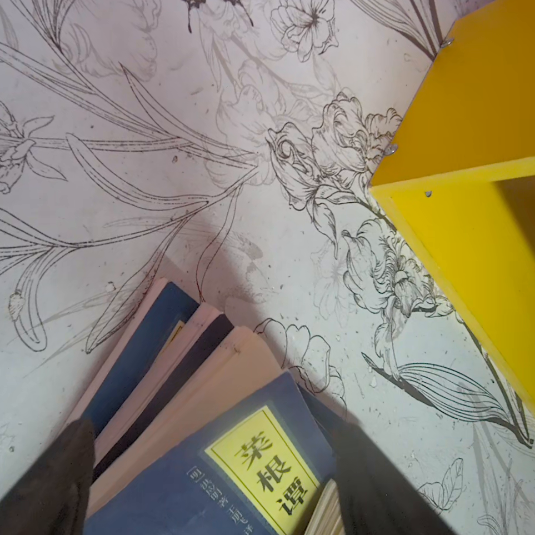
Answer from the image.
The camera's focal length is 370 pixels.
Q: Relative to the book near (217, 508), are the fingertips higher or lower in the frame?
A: higher
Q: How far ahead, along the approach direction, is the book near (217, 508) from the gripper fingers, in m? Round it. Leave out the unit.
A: 0.03
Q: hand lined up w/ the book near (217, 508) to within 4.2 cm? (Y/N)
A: N
